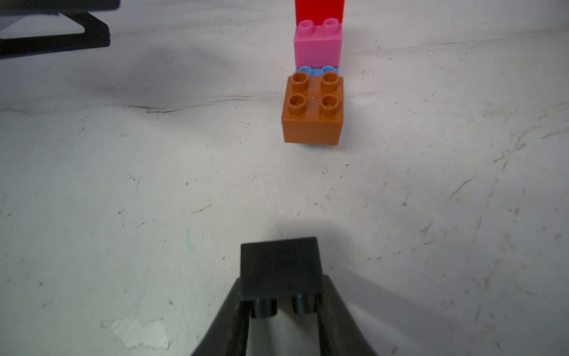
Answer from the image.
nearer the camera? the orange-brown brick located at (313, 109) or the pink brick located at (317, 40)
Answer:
the orange-brown brick
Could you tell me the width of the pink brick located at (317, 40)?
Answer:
around 31 millimetres
